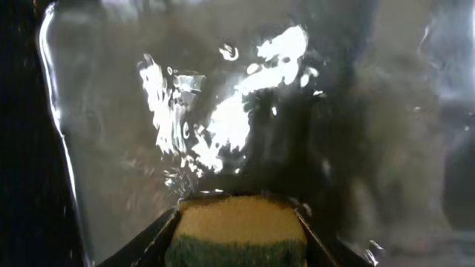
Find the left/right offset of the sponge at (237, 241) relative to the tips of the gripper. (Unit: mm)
1 mm to the right
